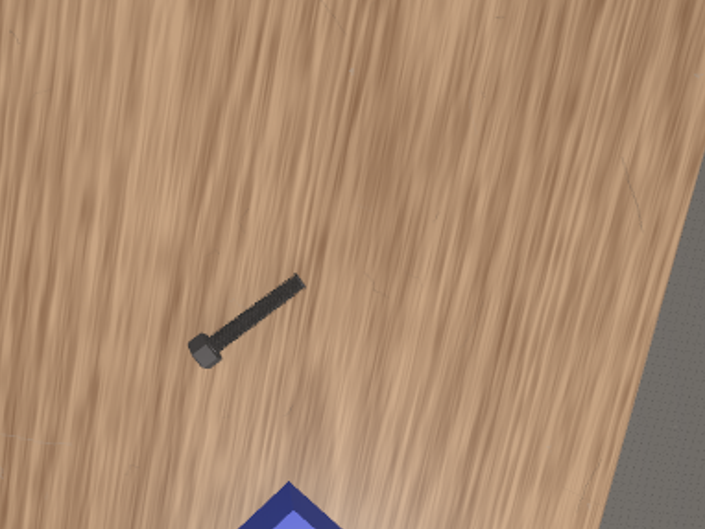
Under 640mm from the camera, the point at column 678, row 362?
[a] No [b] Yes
[a] No
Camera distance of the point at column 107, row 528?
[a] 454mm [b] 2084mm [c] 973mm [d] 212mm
[d] 212mm
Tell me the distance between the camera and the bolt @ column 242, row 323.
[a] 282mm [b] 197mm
[b] 197mm
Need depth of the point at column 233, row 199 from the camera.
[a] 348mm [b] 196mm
[b] 196mm
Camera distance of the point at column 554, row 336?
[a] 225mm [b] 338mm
[a] 225mm
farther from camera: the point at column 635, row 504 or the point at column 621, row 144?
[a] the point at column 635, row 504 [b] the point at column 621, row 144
[a] the point at column 635, row 504
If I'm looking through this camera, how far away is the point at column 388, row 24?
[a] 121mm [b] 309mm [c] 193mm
[c] 193mm
